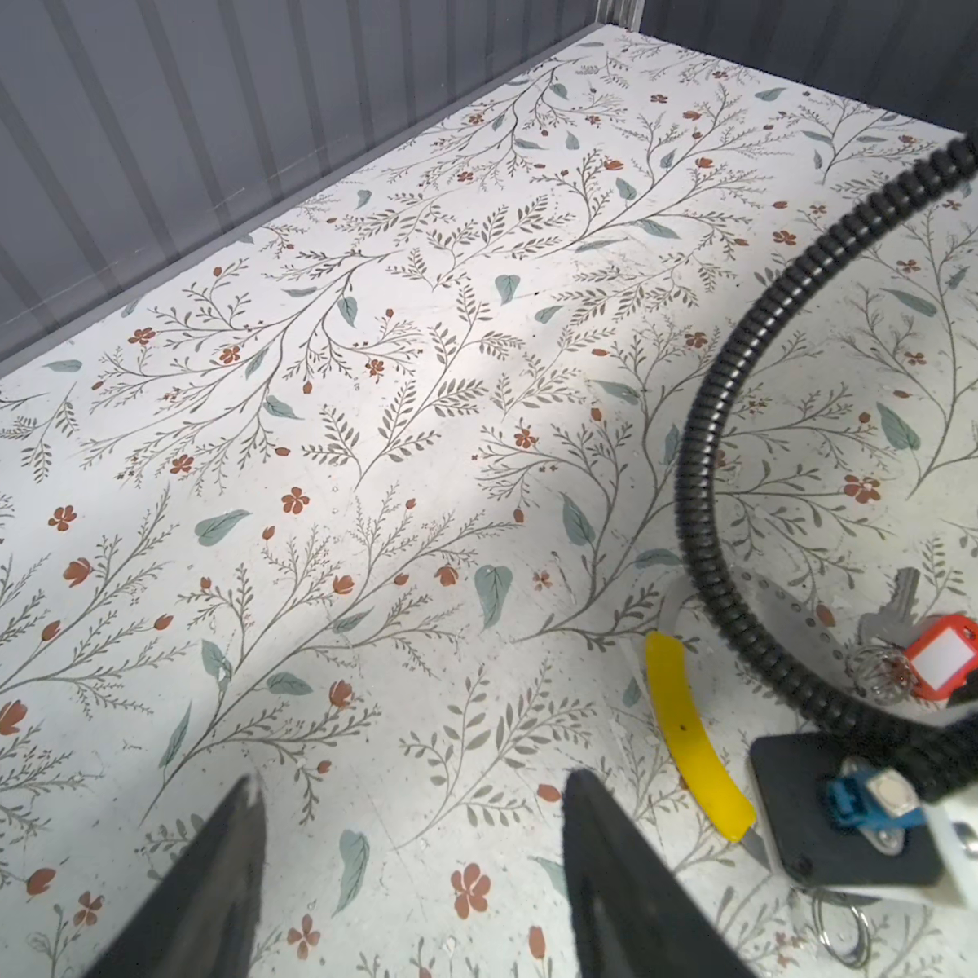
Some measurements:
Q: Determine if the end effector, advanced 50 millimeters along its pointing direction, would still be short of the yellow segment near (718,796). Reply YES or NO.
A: YES.
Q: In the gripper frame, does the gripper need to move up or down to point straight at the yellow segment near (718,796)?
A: Down.
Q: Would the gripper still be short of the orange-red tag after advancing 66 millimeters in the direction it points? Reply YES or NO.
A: YES.
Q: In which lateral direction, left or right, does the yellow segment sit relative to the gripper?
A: Right.
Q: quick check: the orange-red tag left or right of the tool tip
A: Right.
